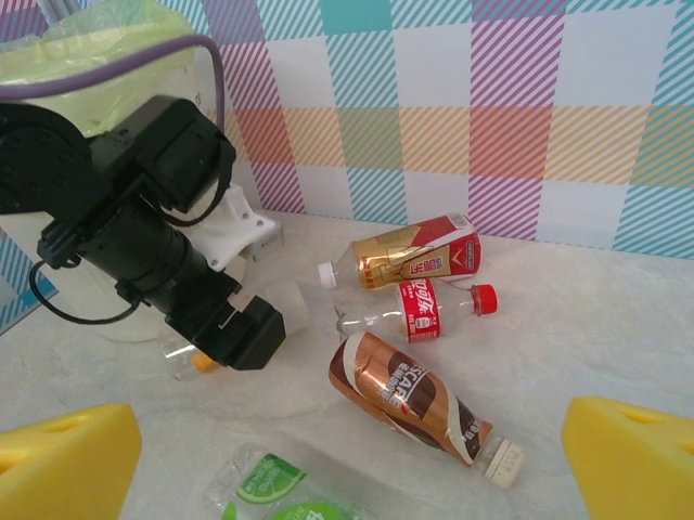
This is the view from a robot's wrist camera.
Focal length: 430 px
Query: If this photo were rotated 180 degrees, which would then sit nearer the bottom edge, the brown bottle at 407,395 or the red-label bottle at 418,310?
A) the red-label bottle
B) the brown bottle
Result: A)
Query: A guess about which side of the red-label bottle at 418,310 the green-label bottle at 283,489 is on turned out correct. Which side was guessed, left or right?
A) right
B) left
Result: B)
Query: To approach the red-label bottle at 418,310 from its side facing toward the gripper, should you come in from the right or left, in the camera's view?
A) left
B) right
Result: A)
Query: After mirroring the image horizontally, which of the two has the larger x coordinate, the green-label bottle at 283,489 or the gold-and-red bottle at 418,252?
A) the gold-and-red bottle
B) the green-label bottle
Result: B)
